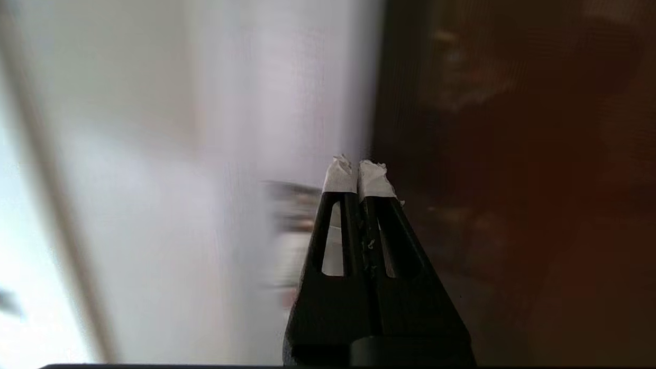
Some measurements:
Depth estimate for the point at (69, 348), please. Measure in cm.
94.5 centimeters or so.
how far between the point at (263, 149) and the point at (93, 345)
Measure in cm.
About 83.0 centimeters, straight-line.
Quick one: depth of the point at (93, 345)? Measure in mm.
Estimated at 876 millimeters.
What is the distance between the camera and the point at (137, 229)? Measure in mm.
Depth: 627 millimeters.
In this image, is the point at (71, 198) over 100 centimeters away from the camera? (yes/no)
no
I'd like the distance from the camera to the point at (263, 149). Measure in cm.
Looks like 43.0 centimeters.
